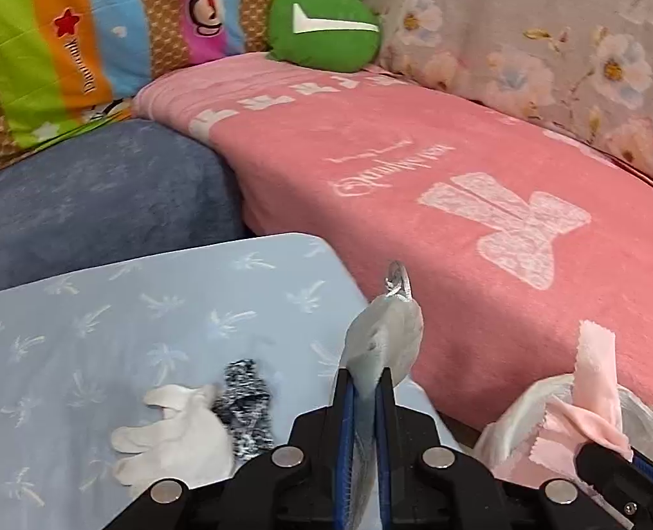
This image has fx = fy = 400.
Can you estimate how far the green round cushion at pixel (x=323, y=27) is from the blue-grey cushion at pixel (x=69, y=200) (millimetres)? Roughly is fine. 850 mm
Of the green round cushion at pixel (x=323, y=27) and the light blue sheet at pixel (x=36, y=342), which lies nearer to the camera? The light blue sheet
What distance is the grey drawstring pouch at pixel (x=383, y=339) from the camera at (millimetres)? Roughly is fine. 132 mm
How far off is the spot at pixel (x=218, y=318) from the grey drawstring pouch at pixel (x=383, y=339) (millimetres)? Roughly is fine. 307 mm
